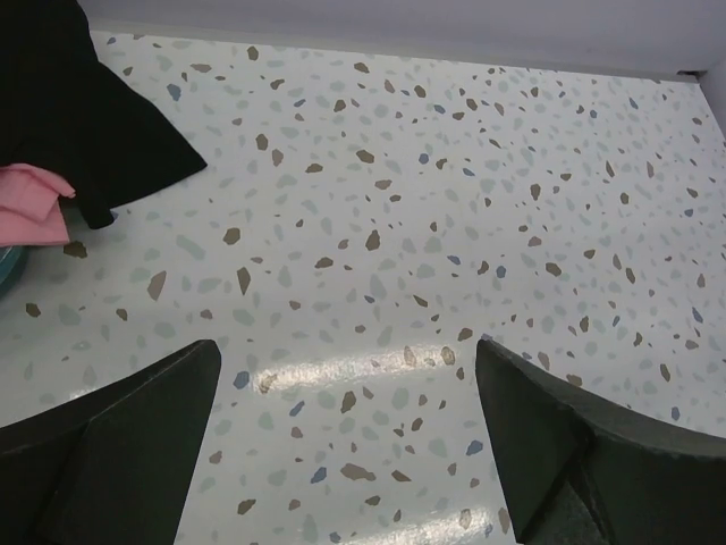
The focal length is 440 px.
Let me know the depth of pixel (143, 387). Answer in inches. around 3.9 in
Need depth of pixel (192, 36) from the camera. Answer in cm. around 48.5 cm
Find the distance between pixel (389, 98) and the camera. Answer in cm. around 53.0 cm
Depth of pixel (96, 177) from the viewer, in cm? around 38.7 cm
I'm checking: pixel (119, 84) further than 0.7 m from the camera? no
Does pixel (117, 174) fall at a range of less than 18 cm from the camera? no
